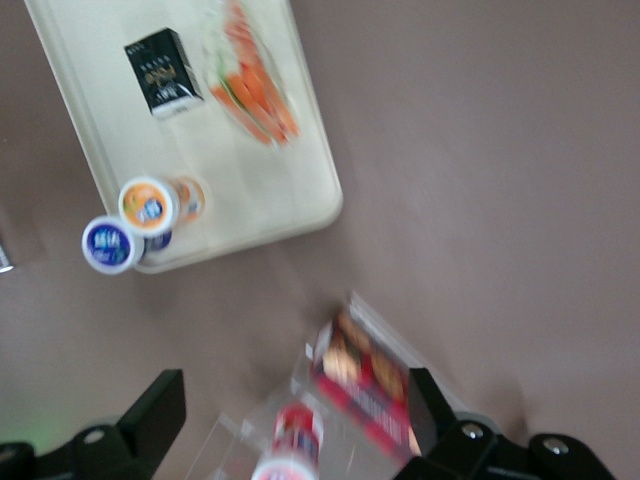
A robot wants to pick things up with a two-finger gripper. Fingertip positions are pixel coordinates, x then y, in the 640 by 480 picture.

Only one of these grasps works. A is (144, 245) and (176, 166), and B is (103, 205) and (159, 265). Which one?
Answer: B

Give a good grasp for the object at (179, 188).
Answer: [[131, 177], [161, 260]]

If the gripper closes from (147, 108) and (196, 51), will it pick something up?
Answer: Yes

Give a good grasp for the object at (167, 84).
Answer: [[136, 94], [203, 52]]

